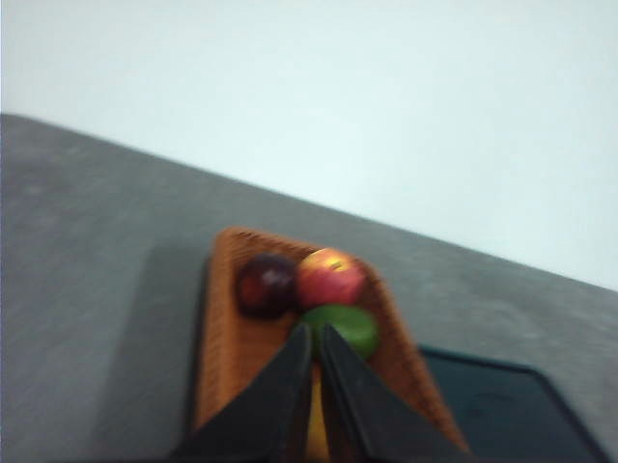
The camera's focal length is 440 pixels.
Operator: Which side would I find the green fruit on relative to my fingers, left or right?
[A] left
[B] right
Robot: B
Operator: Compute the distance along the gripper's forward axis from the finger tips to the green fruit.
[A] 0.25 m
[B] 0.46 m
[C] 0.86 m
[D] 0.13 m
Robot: A
